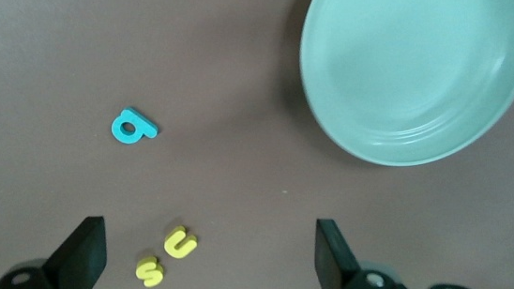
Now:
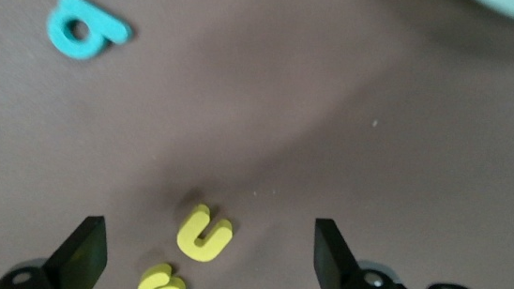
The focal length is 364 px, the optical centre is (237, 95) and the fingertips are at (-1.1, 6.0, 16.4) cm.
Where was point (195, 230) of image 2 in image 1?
[176, 240]
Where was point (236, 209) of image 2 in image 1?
[201, 230]
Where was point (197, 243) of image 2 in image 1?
[175, 247]
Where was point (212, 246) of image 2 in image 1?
[184, 250]
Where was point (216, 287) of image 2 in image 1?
[181, 272]
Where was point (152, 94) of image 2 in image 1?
[164, 164]
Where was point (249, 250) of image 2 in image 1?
[205, 255]
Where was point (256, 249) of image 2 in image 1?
[209, 253]
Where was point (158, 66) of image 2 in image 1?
[170, 150]
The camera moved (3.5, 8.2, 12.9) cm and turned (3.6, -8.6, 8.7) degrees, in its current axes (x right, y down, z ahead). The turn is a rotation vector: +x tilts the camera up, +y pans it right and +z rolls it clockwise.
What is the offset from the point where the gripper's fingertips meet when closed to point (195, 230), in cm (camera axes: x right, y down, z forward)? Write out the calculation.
Same point in image 1: (176, 240)
Lens distortion: small
Without the rotation = (176, 240) rotated by (-3.6, 8.6, -8.7) degrees = (255, 269)
Parallax in x = 255 − 195 = 60 px
Pixels from centre = 255 − 237 = 18 px
Depth = (focal length × move right − pixels from centre × move ahead) ÷ parallax = (364 × 3.5 − 18 × 12.9) ÷ 60 = (1274 − 232.2) ÷ 60 = 1041.8 ÷ 60 = 17.4 cm
Right of the camera = (x − centre x) × depth ÷ focal length = (195 − 237) × 17.4 ÷ 364 = -2.0 cm
Down from the camera = (y − centre y) × depth ÷ focal length = (230 − 95) × 17.4 ÷ 364 = 6.5 cm
Offset = (right, down, depth) − fingertips = (-2.0, 6.5, 17.4) − (-1.1, 6.0, 16.4) = (-0.9, 0.5, 1.0) cm
Between the fingers? maybe
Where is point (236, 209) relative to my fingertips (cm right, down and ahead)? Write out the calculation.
Same point in image 1: (201, 230)
Lens distortion: small
Without the rotation = (201, 230) rotated by (-3.6, 8.6, -8.7) degrees = (279, 257)
Parallax in y = 257 − 209 = 48 px
Pixels from centre = 257 − 95 = 162 px
Depth = (focal length × move down − pixels from centre × move ahead) ÷ parallax = (364 × 8.2 − 162 × 12.9) ÷ 48 = (2984.8 − 2089.8) ÷ 48 = 895 ÷ 48 = 18.6 cm
Right of the camera = (x − centre x) × depth ÷ focal length = (236 − 237) × 18.6 ÷ 364 = -0.1 cm
Down from the camera = (y − centre y) × depth ÷ focal length = (209 − 95) × 18.6 ÷ 364 = 5.8 cm
Offset = (right, down, depth) − fingertips = (-0.1, 5.8, 18.6) − (-1.1, 6.0, 16.4) = (1.0, -0.2, 2.2) cm
Between the fingers? no
